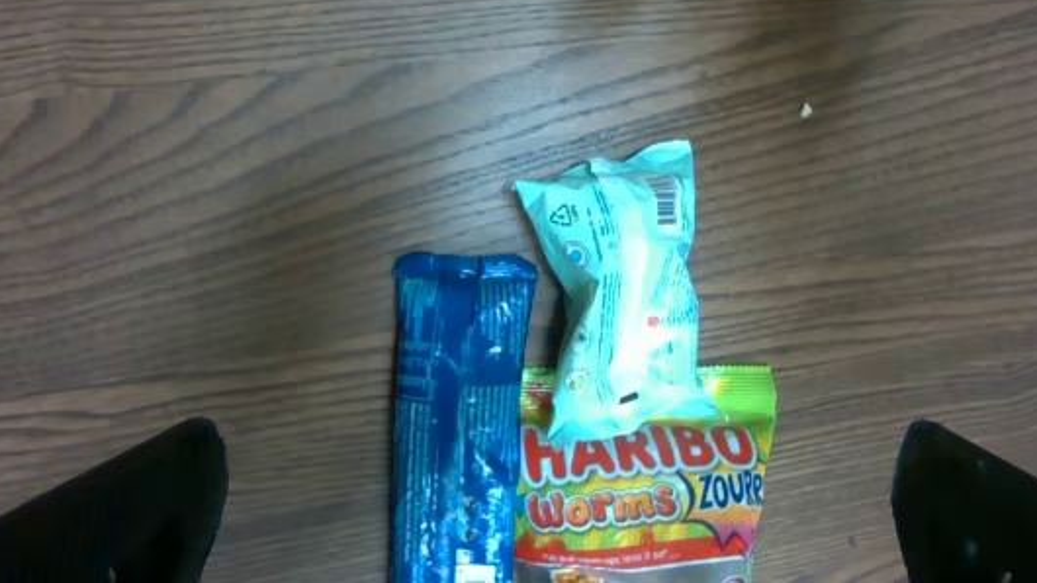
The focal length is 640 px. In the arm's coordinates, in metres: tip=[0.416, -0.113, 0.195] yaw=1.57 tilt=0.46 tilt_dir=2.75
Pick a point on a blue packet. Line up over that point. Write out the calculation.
Blue packet: at (466, 292)
Spot straight below the gripper: (469, 297)
Offset right in the picture ≈ -0.001 m
Offset up in the picture ≈ 0.002 m
Picture right, in the arm's axes = (cos(yaw), sin(yaw)) = (cos(1.57), sin(1.57)) = (0.001, 1.000)
Picture up, in the arm's axes = (-sin(yaw), cos(yaw)) = (-1.000, 0.001)
Move = offset right * picture right + offset up * picture up = -0.001 * (0.001, 1.000) + 0.002 * (-1.000, 0.001) = (-0.002, -0.001) m
Target = tip + move = (0.416, -0.113) + (-0.002, -0.001) = (0.414, -0.114) m
Distance to move = sqrt((-0.002)^2 + (-0.001)^2) = 0.002 m
Lined up before moving (within 0.02 m)? 0.002 < 0.02, so yes
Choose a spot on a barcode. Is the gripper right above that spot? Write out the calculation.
Barcode: at (662, 184)
Spot straight below the gripper: (469, 297)
Offset right in the picture ≈ 0.082 m
Offset up in the picture ≈ 0.049 m
Picture right, in the arm's axes = (cos(yaw), sin(yaw)) = (cos(1.57), sin(1.57)) = (0.001, 1.000)
Picture up, in the arm's axes = (-sin(yaw), cos(yaw)) = (-1.000, 0.001)
Move = offset right * picture right + offset up * picture up = 0.082 * (0.001, 1.000) + 0.049 * (-1.000, 0.001) = (-0.049, 0.082) m
Target = tip + move = (0.416, -0.113) + (-0.049, 0.082) = (0.367, -0.031) m
Distance to move = sqrt((-0.049)^2 + 0.082^2) = 0.096 m
Lined up (within 0.02 m)? 0.096 >= 0.02, so no
